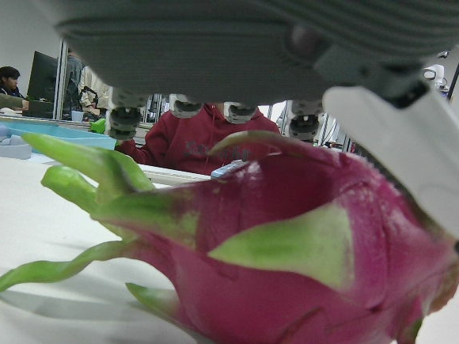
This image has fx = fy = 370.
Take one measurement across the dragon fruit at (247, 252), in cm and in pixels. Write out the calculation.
True size ~ 17.9 cm
Edges: (82, 208), (443, 305)
Apparent size = sqrt((443 - 82)**2 + (305 - 208)**2) = 374 px
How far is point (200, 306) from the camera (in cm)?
15.1
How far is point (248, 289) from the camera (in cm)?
13.5
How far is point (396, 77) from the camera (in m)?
0.07
